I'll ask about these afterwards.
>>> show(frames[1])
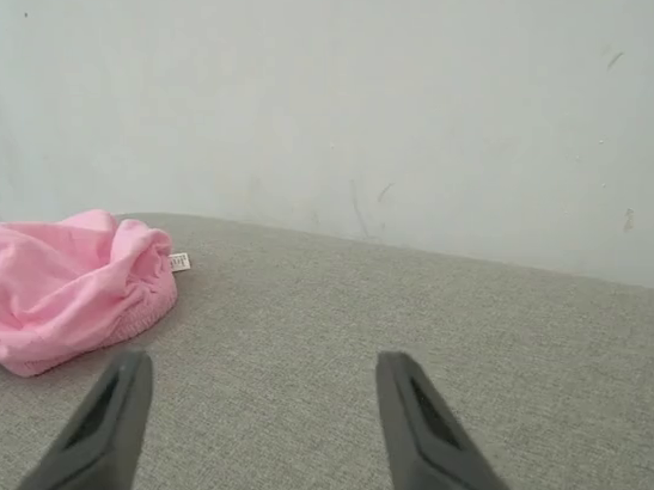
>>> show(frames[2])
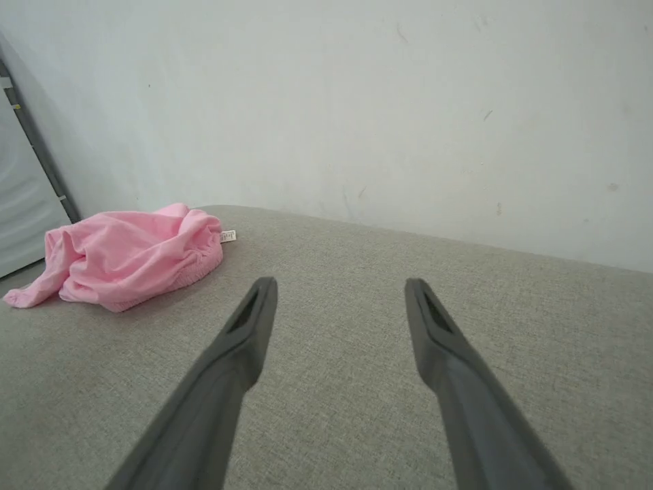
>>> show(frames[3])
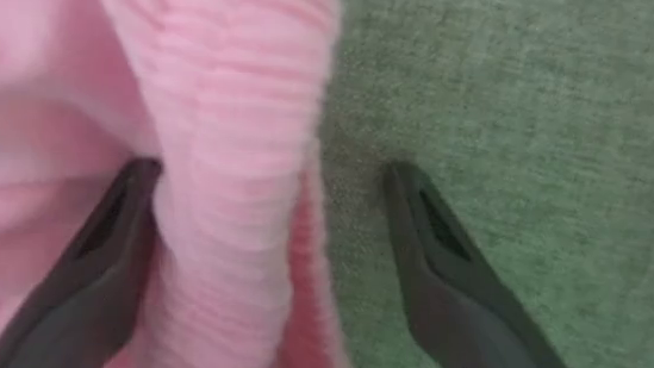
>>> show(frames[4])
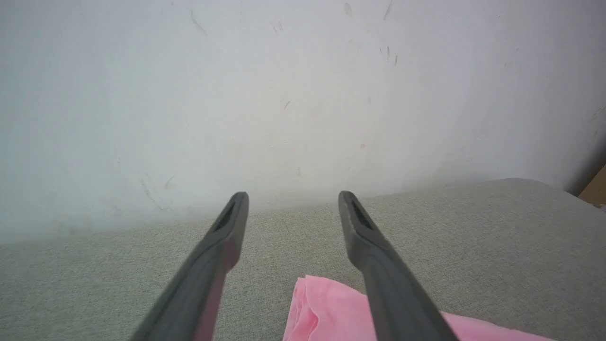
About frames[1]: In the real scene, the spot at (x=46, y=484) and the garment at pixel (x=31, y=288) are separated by 30.1 cm, point to point.
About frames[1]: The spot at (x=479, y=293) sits 39.8 cm from the camera.
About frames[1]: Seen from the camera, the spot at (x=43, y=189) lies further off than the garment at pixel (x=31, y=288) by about 67.4 cm.
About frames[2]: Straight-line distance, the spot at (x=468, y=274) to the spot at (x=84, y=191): 160.4 cm.
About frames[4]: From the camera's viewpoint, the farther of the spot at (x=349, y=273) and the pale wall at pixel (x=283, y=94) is the pale wall at pixel (x=283, y=94).
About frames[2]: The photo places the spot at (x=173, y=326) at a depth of 29.0 cm.
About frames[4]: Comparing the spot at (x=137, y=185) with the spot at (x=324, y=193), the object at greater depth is the spot at (x=324, y=193).
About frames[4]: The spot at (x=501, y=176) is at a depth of 57.6 cm.
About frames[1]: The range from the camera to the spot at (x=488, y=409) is 28.1 cm.
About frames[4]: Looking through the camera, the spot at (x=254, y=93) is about 34.8 cm away.
